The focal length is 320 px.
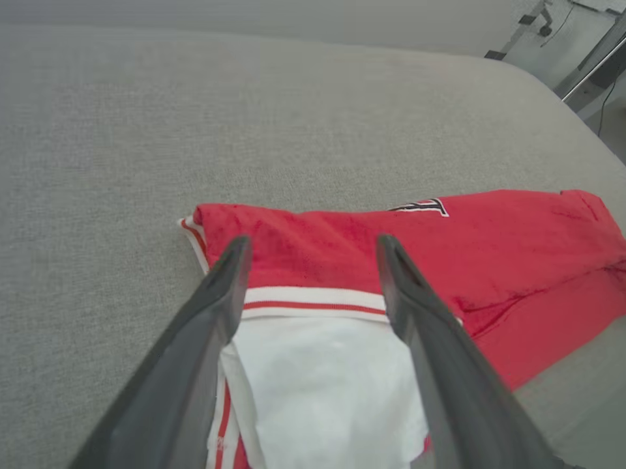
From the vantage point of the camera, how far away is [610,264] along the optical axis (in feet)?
1.065

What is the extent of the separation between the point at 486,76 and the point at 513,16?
35.1 centimetres

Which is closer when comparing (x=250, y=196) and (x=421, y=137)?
(x=250, y=196)

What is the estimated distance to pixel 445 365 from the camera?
6.5 cm

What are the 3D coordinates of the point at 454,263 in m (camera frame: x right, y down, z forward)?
(0.116, 0.023, 0.266)

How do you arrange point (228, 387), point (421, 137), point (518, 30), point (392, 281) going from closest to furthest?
point (392, 281) → point (228, 387) → point (421, 137) → point (518, 30)

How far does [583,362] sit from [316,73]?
384 mm

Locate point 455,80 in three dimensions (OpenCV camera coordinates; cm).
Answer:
(20.5, -22.2, 45.3)

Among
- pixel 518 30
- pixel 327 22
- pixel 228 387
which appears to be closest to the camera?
pixel 228 387

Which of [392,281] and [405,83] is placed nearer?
[392,281]

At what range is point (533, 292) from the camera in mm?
284

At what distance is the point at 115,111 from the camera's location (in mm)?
247

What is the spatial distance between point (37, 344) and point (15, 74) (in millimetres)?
230

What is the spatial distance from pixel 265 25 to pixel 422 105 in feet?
1.223

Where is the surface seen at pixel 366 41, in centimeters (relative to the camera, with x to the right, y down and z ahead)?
(11.3, -40.9, 65.8)

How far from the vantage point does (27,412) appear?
0.493 feet

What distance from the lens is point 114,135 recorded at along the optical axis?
9.25 inches

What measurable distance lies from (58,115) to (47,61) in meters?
0.077

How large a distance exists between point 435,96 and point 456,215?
0.198m

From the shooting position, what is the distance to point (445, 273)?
25.7 centimetres

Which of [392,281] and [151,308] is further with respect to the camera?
[151,308]

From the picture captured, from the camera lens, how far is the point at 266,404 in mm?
174

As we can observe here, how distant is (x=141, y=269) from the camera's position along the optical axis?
195mm
